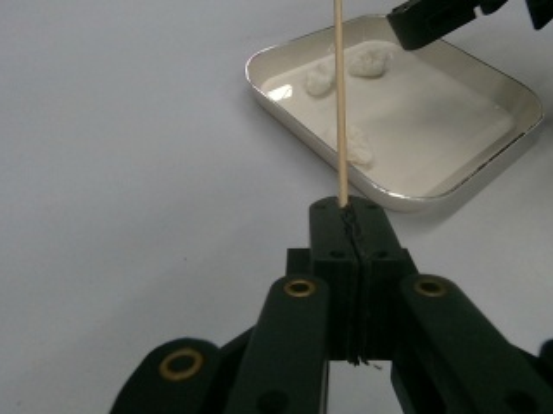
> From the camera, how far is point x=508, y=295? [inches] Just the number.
6.3
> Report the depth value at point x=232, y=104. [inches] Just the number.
9.3
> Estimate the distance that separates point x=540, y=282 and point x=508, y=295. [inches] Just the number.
0.8
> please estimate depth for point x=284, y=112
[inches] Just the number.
8.1
